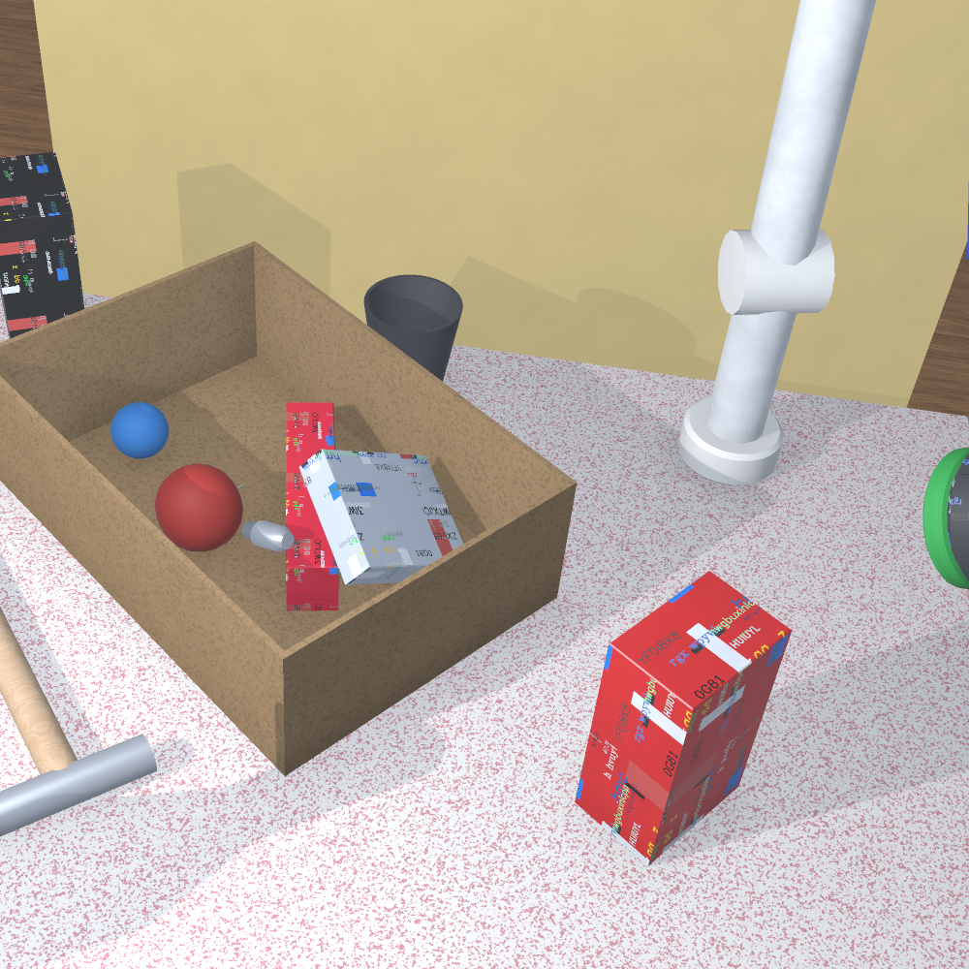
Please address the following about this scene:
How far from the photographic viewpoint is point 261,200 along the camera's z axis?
1.50 metres

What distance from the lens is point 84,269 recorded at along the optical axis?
1588mm

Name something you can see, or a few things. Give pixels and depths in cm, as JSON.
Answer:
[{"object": "cup", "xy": [416, 313], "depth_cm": 127.2}]

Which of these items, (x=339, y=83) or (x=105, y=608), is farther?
(x=339, y=83)

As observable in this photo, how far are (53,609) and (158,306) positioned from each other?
269 millimetres

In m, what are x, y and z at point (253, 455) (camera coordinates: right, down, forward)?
(-0.191, -0.024, 1.189)

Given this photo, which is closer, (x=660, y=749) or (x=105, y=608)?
(x=660, y=749)

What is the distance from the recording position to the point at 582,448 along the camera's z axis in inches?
48.65

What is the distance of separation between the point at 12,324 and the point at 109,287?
40.1 centimetres

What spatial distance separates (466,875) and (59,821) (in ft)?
0.86

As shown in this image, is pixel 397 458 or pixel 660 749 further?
pixel 397 458

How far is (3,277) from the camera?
3.858ft

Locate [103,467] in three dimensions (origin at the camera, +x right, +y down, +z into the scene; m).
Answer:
(-0.308, -0.014, 1.163)

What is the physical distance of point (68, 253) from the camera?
3.877 ft

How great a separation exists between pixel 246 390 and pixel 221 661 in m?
0.35

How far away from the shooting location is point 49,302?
3.959 feet

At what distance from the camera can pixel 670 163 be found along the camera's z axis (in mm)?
1418

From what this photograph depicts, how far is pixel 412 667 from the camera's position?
100.3 centimetres
